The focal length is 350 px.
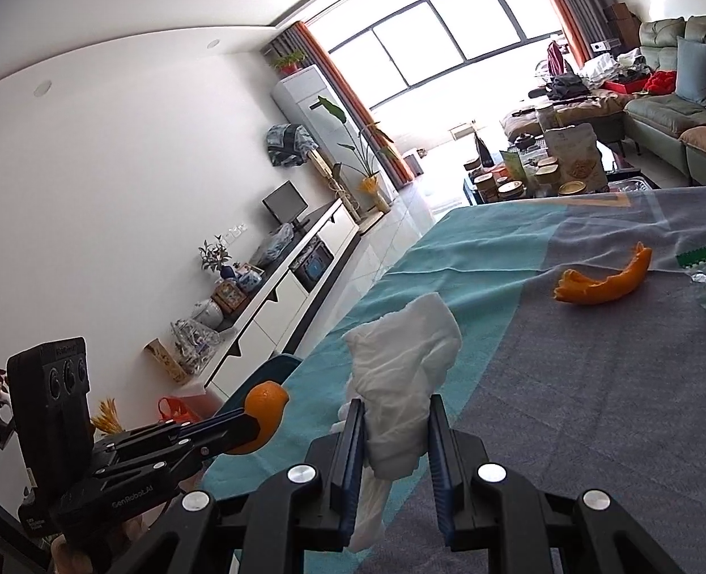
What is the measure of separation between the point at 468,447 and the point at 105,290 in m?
2.047

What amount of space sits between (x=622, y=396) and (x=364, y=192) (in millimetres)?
3423

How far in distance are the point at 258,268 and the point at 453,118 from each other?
3628mm

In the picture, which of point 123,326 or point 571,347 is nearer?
point 571,347

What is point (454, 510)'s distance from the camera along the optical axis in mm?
59

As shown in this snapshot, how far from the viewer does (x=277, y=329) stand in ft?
6.699

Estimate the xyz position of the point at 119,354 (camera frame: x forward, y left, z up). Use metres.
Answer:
(1.533, 1.265, -0.315)

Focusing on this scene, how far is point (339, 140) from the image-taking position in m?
3.253

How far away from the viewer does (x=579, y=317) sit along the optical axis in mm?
190

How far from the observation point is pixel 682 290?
5.79 inches

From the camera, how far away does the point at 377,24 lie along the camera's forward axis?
3.834 meters

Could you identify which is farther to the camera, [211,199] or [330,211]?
[330,211]

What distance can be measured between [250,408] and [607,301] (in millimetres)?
250

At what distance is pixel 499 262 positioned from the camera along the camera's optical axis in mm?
287

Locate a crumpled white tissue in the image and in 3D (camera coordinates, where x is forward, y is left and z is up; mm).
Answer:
(402, 361), at (111, -16, -24)

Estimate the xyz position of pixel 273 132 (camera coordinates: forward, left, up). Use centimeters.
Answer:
(301.2, 77.6, 145.9)

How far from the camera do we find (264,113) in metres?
3.092

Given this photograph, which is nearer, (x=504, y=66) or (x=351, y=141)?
(x=351, y=141)
